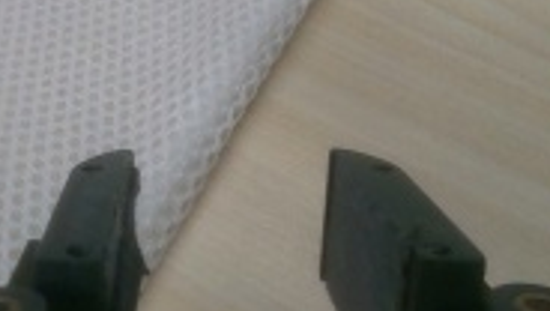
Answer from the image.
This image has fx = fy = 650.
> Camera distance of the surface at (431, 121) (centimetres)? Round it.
17 centimetres.
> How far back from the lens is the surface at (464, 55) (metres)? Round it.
0.18 metres.
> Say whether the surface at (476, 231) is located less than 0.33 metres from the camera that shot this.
Yep.
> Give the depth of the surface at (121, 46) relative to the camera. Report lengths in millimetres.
176 millimetres.
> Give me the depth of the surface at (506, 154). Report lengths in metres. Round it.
0.16 metres.
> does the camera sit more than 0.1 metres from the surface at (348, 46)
Yep.
